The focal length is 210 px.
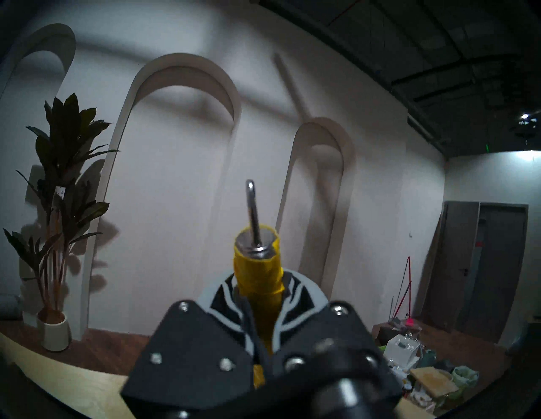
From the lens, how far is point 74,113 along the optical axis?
2.760ft

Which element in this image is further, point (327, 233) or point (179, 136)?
point (327, 233)

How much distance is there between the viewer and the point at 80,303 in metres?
1.13

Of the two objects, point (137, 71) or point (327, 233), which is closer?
point (137, 71)

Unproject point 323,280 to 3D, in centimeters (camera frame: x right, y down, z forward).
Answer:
(60.9, 76.7, 212.8)

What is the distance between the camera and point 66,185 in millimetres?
1006

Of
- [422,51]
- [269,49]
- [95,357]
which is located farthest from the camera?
[422,51]

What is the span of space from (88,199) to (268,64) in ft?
5.59

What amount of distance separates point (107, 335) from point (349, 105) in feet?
9.82

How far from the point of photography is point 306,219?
6.805 feet

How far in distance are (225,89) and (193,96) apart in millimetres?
278

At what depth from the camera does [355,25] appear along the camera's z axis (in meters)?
2.91

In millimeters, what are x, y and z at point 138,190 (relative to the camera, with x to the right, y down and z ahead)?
(-934, -127, 1441)

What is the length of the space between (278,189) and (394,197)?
1.59 metres

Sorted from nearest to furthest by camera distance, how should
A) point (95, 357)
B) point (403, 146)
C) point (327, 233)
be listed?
point (95, 357)
point (327, 233)
point (403, 146)

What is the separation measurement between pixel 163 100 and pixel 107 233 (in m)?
1.08

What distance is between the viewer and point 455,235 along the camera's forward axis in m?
3.01

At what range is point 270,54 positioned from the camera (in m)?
1.64

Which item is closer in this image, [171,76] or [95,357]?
[95,357]

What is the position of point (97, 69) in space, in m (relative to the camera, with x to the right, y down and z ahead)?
(-1.130, -0.929, 1.094)

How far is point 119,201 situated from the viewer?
54.63 inches

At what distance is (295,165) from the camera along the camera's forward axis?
200.7 centimetres

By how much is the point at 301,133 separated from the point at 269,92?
1.776 ft
